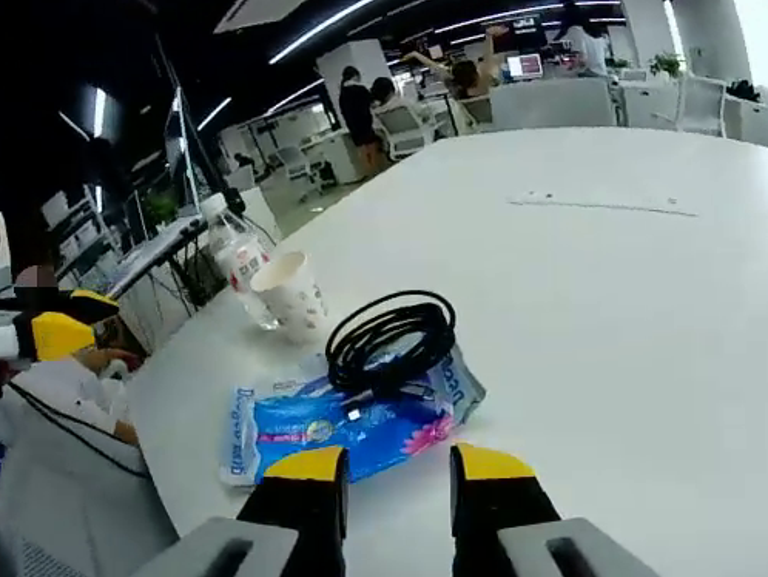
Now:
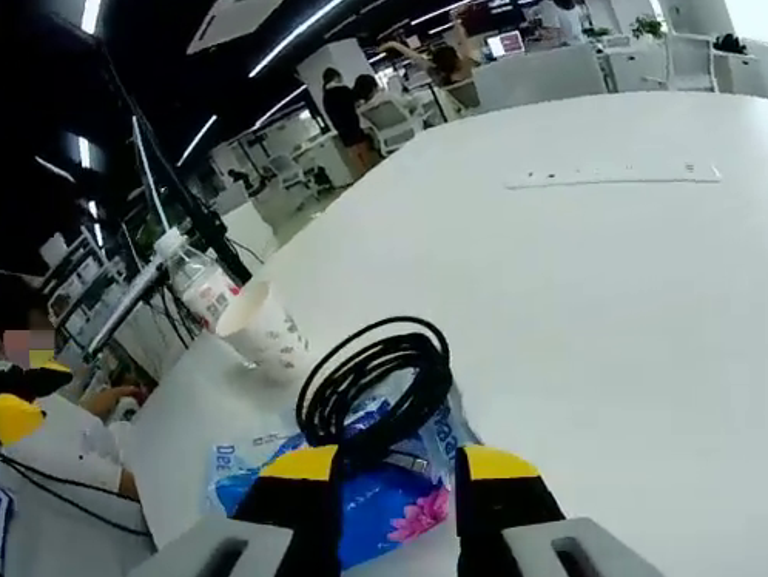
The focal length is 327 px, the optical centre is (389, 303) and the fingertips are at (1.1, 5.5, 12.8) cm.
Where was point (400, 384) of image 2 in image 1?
[410, 342]
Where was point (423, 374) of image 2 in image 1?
[431, 336]
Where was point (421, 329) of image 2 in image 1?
[433, 300]
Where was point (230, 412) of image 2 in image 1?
[249, 363]
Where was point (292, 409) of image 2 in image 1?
[315, 356]
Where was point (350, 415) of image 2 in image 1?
[367, 365]
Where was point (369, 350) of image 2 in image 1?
[384, 317]
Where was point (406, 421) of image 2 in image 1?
[416, 364]
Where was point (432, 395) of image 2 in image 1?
[439, 346]
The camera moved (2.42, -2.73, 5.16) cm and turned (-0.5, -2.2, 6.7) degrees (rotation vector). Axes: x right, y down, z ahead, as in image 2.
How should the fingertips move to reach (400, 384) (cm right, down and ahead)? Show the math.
In image 1: (410, 342)
Lens distortion: small
Without the rotation = (410, 342) rotated by (0.5, 2.2, -6.7) degrees = (427, 336)
Parallax in y = 336 − 384 = -48 px
Pixels from centre = 336 − 303 = 33 px
Depth = (focal length × move down − pixels from centre × move ahead) ÷ parallax = (327 × (-2.73) − 33 × 5.16) ÷ (-48) = (-892.71 − 170.28) ÷ (-48) = -1062.99 ÷ (-48) = 22.1 cm
Right of the camera = (x − centre x) × depth ÷ focal length = (400 − 389) × 22.1 ÷ 327 = 0.7 cm
Down from the camera = (y − centre y) × depth ÷ focal length = (384 − 303) × 22.1 ÷ 327 = 5.5 cm
From the fingertips = (right, down, depth) − fingertips = (0.7, 5.5, 22.1) − (1.1, 5.5, 12.8) = (-0.4, 0.0, 9.3) cm
Between the fingers? no
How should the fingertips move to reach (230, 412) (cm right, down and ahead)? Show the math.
In image 1: (249, 363)
Lens distortion: too large to triangulate
Depth ≈ 29.7 cm
Right of the camera ≈ -16.5 cm
Down from the camera ≈ 11.4 cm
From the fingertips = (right, down, depth) − fingertips = (-16.5, 11.4, 29.7) − (1.1, 5.5, 12.8) = (-17.6, 5.9, 16.9) cm
Between the fingers? no
